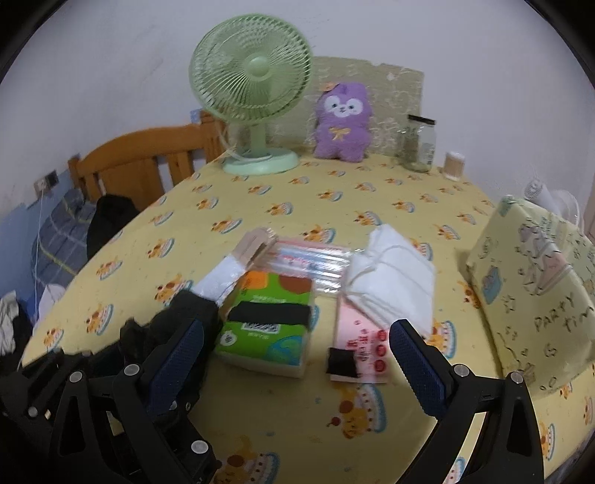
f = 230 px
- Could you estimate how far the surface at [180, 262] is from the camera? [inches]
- 8.7 in.
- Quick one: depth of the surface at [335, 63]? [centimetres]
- 43.2 cm.
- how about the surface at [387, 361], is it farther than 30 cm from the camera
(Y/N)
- N.
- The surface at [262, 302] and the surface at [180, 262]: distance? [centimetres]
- 12.4 cm.
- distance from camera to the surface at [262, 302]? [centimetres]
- 15.0 cm.
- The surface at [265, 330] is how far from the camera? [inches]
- 5.2 in.
